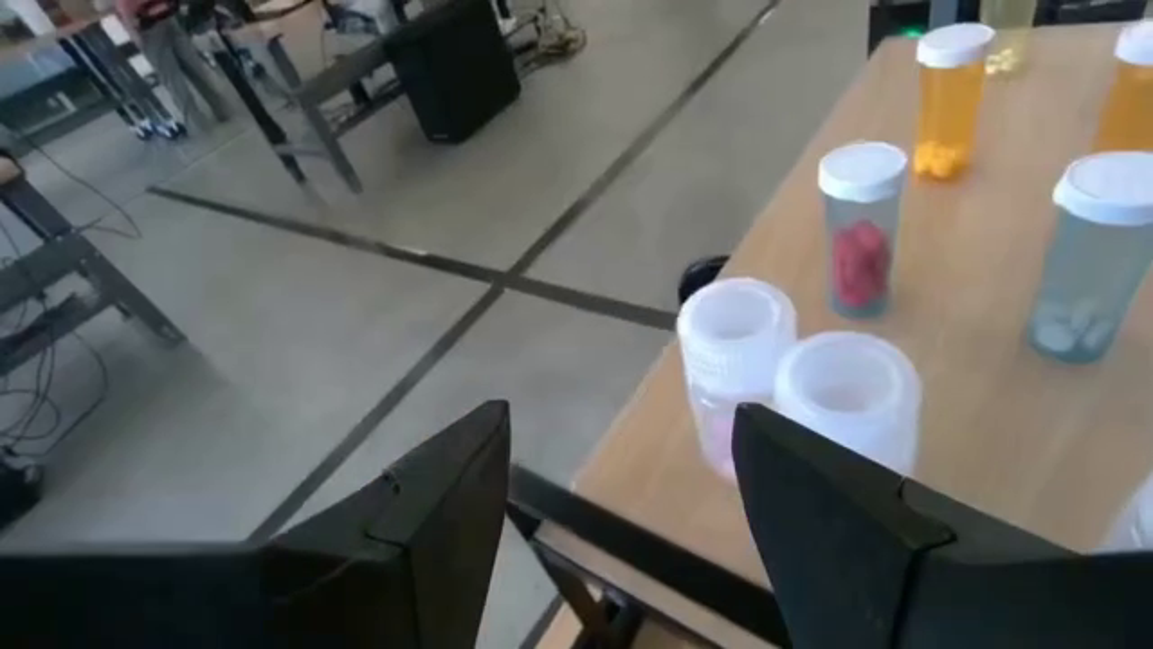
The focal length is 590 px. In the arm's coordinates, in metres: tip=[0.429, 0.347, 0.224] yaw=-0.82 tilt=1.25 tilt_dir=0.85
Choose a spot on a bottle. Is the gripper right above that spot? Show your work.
Bottle: pixel (955, 45)
Where the gripper would land: (686, 564)
Error right in the picture ≈ 0.142 m
Error up in the picture ≈ 0.178 m
Picture right, in the arm's axes = (cos(yaw), sin(yaw)) = (cos(-0.82), sin(-0.82)) = (0.682, -0.731)
Picture up, in the arm's axes = (-sin(yaw), cos(yaw)) = (0.731, 0.682)
Move = error right * picture right + error up * picture up = 0.142 * (0.682, -0.731) + 0.178 * (0.731, 0.682) = (0.227, 0.018) m
Goal = tip + move = (0.429, 0.347) + (0.227, 0.018) = (0.656, 0.365) m
Distance to move = sqrt(0.227^2 + 0.018^2) = 0.228 m
Lined up (within 0.02 m)? 0.228 >= 0.02, so no
